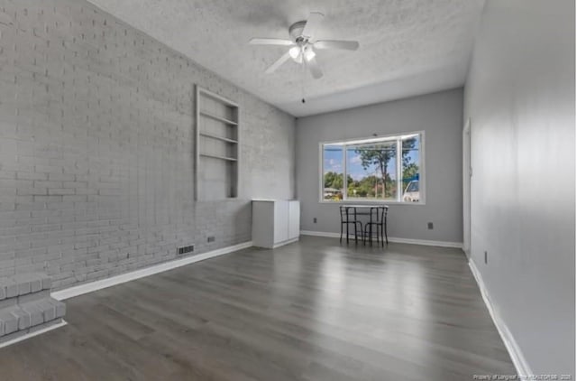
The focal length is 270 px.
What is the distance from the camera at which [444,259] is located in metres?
4.14

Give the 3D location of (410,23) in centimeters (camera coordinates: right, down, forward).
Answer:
(142, -194, 313)

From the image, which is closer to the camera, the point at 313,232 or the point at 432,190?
the point at 432,190

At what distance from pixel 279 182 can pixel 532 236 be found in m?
5.06

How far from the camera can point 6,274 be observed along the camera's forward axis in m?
2.28

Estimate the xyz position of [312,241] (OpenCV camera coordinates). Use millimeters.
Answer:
(507, 1081, 5703)

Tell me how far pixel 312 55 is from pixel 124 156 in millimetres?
2566

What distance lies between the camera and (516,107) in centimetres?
173

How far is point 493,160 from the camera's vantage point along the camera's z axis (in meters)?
2.32

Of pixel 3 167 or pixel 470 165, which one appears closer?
pixel 3 167

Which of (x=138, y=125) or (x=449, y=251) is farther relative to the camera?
(x=449, y=251)

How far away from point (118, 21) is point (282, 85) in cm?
259

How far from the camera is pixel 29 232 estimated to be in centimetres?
241

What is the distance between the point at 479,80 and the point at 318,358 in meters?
3.39

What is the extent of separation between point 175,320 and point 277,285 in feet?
3.72

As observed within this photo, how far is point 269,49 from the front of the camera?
12.4 feet

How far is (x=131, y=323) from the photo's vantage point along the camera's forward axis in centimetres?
212

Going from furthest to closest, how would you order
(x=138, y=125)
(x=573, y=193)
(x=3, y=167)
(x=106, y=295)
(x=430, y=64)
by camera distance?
(x=430, y=64) → (x=138, y=125) → (x=106, y=295) → (x=3, y=167) → (x=573, y=193)

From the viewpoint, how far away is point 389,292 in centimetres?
277

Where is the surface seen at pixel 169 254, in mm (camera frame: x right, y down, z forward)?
(-1630, 874, 3695)

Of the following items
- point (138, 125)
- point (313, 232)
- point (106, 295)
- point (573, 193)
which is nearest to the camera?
point (573, 193)

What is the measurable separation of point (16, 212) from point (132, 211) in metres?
1.03

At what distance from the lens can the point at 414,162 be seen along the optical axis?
18.5 ft
